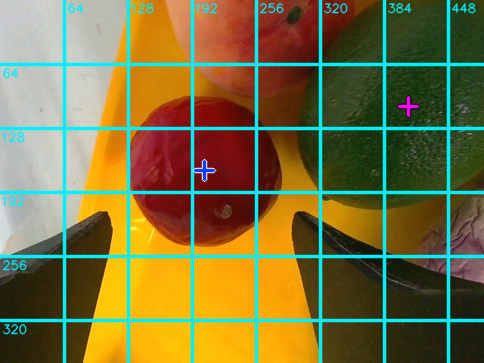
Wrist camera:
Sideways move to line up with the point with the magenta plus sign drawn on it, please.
right 6.3 centimeters
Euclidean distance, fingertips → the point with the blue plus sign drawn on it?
approx. 2.9 centimeters
